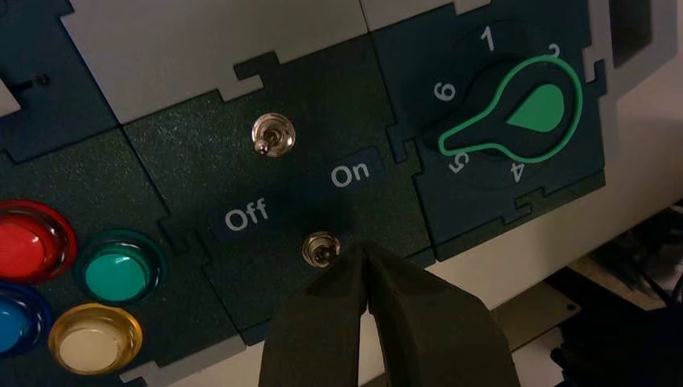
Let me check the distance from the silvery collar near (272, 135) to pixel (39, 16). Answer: 0.083m
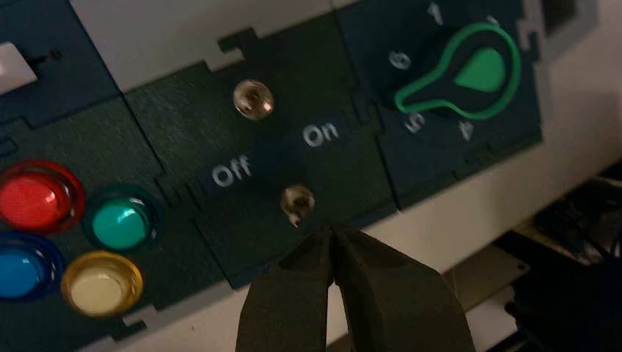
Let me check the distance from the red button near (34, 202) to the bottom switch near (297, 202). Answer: 0.111m
